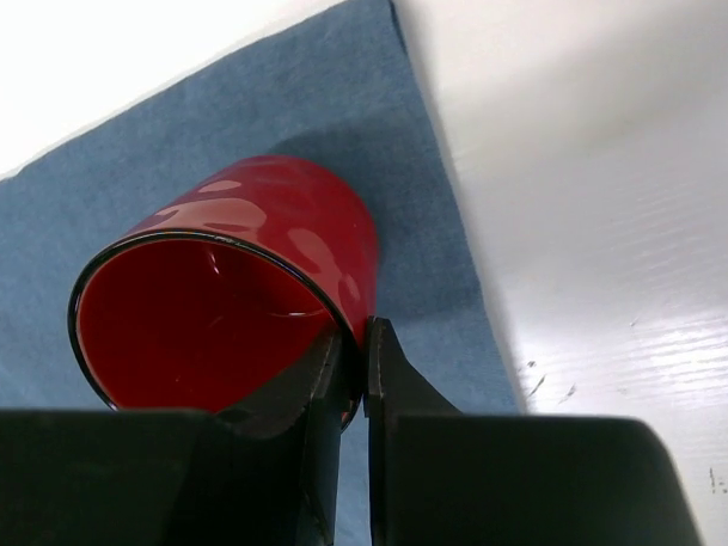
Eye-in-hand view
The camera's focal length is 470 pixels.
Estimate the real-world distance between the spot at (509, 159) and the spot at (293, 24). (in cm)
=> 10.6
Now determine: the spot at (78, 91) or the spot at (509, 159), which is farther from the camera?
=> spot at (78, 91)
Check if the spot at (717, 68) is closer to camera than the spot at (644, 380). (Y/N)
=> Y
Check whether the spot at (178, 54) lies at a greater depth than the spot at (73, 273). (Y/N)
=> N
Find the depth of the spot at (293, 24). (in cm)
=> 19.6
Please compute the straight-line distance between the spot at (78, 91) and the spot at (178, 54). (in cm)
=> 6.4
